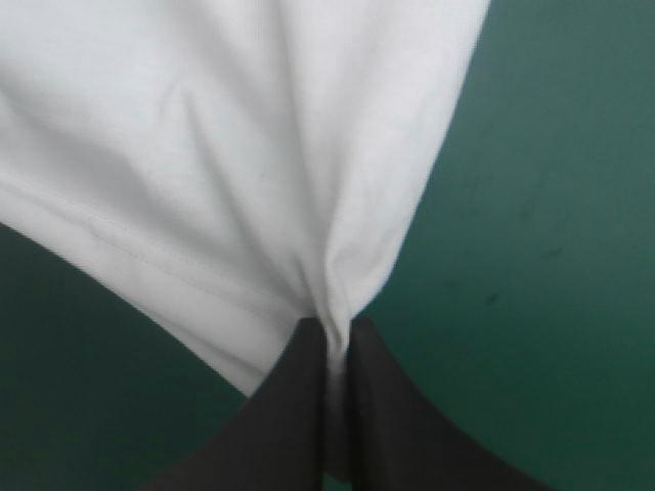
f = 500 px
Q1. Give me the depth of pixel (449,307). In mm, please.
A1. 226 millimetres

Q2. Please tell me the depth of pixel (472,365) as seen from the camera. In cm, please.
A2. 23.4 centimetres

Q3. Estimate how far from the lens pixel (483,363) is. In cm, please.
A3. 23.3 centimetres

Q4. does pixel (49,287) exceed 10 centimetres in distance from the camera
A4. Yes

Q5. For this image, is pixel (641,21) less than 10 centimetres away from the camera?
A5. No

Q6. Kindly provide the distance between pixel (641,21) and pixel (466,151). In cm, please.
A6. 8.1 centimetres

